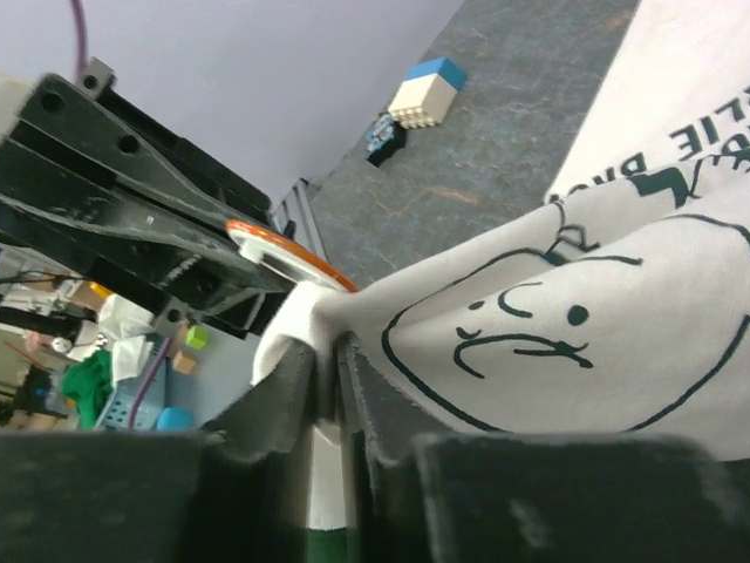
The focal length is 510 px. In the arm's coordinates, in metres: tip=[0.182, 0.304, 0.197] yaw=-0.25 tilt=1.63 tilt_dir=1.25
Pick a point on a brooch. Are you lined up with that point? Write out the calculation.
Brooch: pixel (290, 252)
Going straight down, the gripper lands at: (636, 499)
Offset right in the image ≈ 0.006 m (measured parallel to the ground, though from here the point appears left of the landing spot)
Offset up in the image ≈ 0.019 m
Image right, in the arm's axes = (cos(yaw), sin(yaw)) = (cos(-0.25), sin(-0.25)) = (0.969, -0.247)
Image up, in the arm's axes = (-sin(yaw), cos(yaw)) = (0.247, 0.969)
Move = offset right × image right + offset up × image up = 0.006 × (0.969, -0.247) + 0.019 × (0.247, 0.969) = (0.011, 0.017) m
Target = tip + move = (0.182, 0.304) + (0.011, 0.017) = (0.193, 0.321) m
Length of the move = √(0.011² + 0.017²) = 0.02025 m
Lined up (within 0.02 m)? 0.02025 ≥ 0.02, so no
